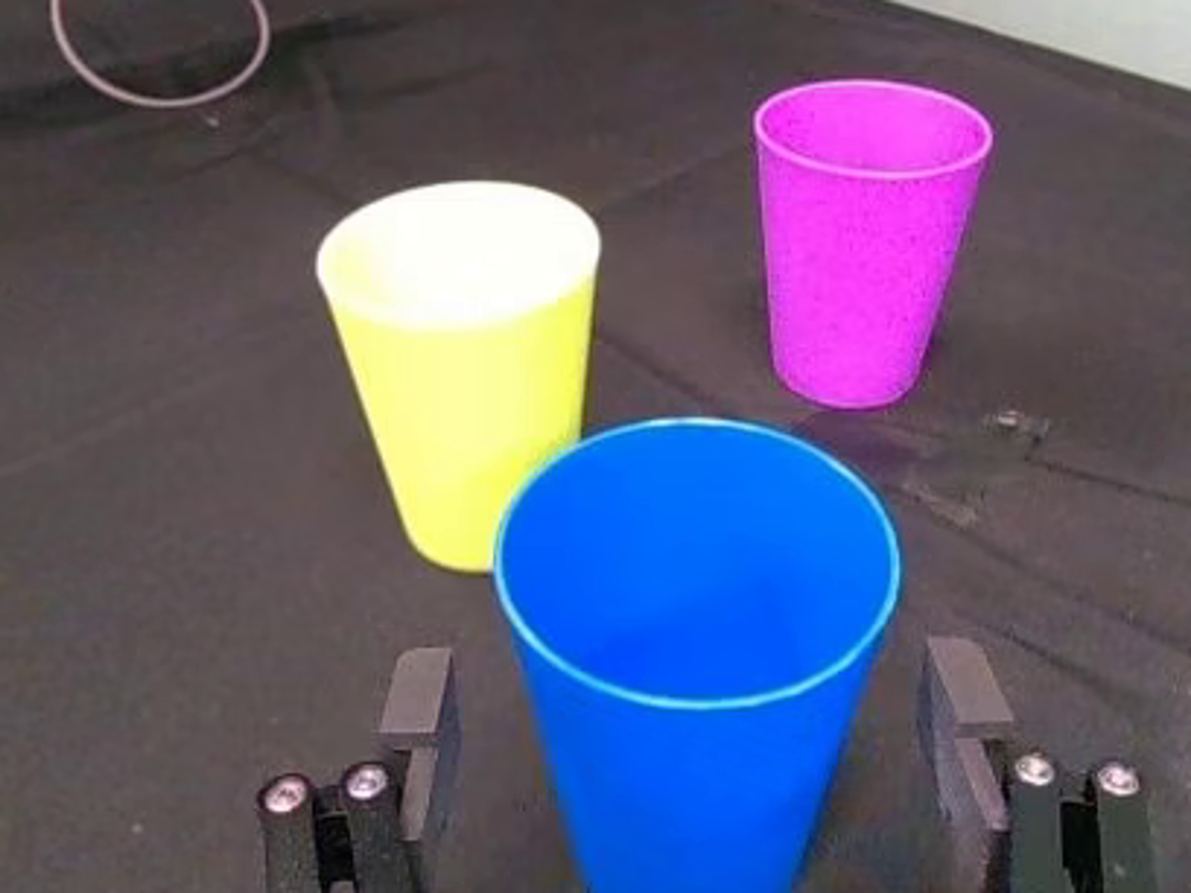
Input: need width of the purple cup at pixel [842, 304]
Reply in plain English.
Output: Something like 53 mm.
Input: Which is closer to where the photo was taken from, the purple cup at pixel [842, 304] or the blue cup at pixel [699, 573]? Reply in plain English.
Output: The blue cup is closest.
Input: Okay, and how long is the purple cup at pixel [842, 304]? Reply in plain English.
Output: Estimated 97 mm.
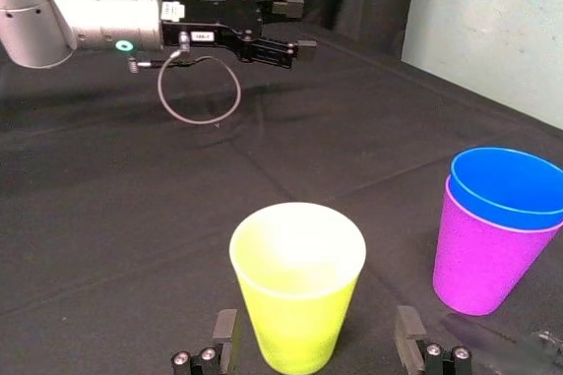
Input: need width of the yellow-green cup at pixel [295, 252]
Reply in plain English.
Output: Something like 55 mm.
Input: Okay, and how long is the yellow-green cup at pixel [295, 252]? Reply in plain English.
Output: Estimated 88 mm.
